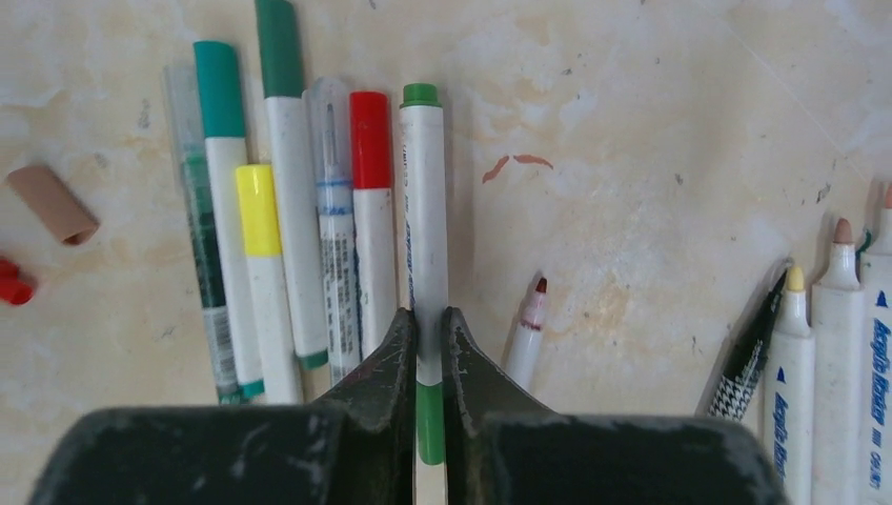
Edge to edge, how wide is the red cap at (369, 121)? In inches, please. Around 0.5 inches.
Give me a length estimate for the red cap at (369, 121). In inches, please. Around 1.2 inches.
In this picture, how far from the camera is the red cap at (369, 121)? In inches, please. Around 5.6 inches.
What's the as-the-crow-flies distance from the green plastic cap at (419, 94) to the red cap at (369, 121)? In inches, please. Around 0.7 inches.
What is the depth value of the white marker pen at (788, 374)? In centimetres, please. Around 13.9 centimetres.
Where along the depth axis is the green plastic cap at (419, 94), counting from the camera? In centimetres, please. Around 13.4 centimetres.
